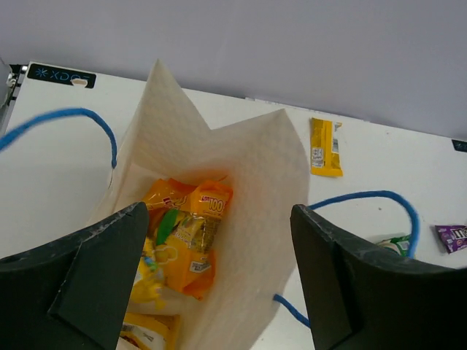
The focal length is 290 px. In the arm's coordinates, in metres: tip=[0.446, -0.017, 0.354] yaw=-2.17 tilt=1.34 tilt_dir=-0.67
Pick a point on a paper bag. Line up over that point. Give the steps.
Paper bag: at (248, 168)
Where the gripper would land: (169, 270)
Offset right in the picture ≈ 0.075 m
Offset up in the picture ≈ 0.109 m
Picture right, in the arm's axes = (cos(yaw), sin(yaw)) = (cos(-2.17), sin(-2.17)) = (-0.564, -0.826)
Picture up, in the arm's axes = (-sin(yaw), cos(yaw)) = (0.826, -0.564)
Move = offset right × picture right + offset up × picture up = 0.075 × (-0.564, -0.826) + 0.109 × (0.826, -0.564) = (0.048, -0.123) m
New position = tip + move = (0.446, -0.017) + (0.048, -0.123) = (0.494, -0.140) m
Length of the move = √(0.048² + (-0.123)²) = 0.132 m
Lined up before the move (within 0.02 m)? 0.132 ≥ 0.02, so no
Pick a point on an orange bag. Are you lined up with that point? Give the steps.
Orange bag: at (203, 227)
Where the gripper would land: (169, 270)
Offset right in the picture ≈ 0.038 m
Offset up in the picture ≈ 0.054 m
Picture right, in the arm's axes = (cos(yaw), sin(yaw)) = (cos(-2.17), sin(-2.17)) = (-0.564, -0.826)
Picture up, in the arm's axes = (-sin(yaw), cos(yaw)) = (0.826, -0.564)
Move = offset right × picture right + offset up × picture up = 0.038 × (-0.564, -0.826) + 0.054 × (0.826, -0.564) = (0.023, -0.062) m
New position = tip + move = (0.446, -0.017) + (0.023, -0.062) = (0.469, -0.079) m
Length of the move = √(0.023² + (-0.062)²) = 0.066 m
Lined up (within 0.02 m)? 0.066 ≥ 0.02, so no
